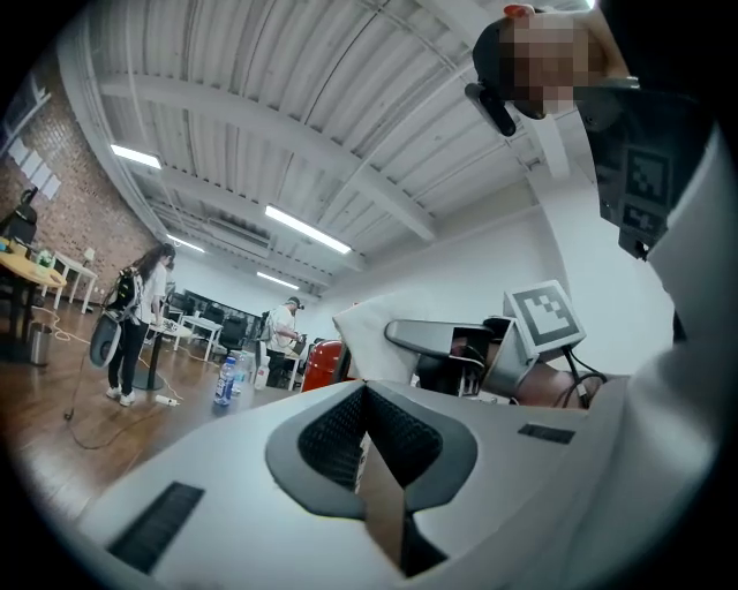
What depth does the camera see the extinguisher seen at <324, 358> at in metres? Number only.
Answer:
0.23
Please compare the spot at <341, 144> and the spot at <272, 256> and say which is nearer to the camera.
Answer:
spot at <341, 144>
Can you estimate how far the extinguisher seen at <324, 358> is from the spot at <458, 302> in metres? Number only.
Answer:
1.96
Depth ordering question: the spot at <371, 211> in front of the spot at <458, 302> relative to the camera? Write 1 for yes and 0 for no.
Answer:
0
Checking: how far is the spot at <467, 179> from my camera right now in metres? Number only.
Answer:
1.62
